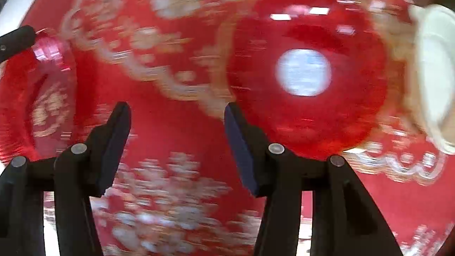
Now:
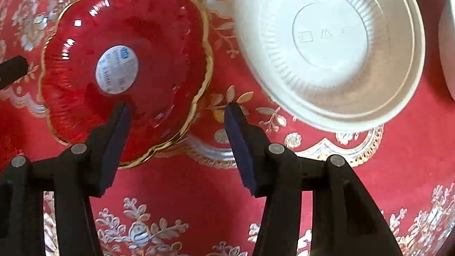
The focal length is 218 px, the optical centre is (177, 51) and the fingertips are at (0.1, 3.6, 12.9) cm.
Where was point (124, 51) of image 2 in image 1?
[315, 57]
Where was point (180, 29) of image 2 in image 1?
[368, 57]
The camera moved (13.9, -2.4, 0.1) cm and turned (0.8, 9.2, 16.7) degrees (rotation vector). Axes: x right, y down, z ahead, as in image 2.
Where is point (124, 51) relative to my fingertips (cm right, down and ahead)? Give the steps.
Match in image 1: (315, 57)
Lens distortion: too large to triangulate
Estimated depth ≈ 18.8 cm
Right of the camera = (x - centre x) * depth / focal length = (124 - 177) * 18.8 / 218 = -4.6 cm
Down from the camera = (y - centre y) * depth / focal length = (51 - 51) * 18.8 / 218 = 0.0 cm
From the fingertips = (right, down, depth) - fingertips = (-4.6, 0.0, 18.8) - (0.1, 3.6, 12.9) = (-4.7, -3.6, 5.9) cm
Between the fingers? no
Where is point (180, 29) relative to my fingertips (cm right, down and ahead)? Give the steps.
Match in image 1: (368, 57)
Lens distortion: too large to triangulate
Estimated depth ≈ 16.1 cm
Right of the camera = (x - centre x) * depth / focal length = (180 - 177) * 16.1 / 218 = 0.2 cm
Down from the camera = (y - centre y) * depth / focal length = (29 - 51) * 16.1 / 218 = -1.6 cm
From the fingertips = (right, down, depth) - fingertips = (0.2, -1.6, 16.1) - (0.1, 3.6, 12.9) = (0.1, -5.2, 3.2) cm
Between the fingers? no
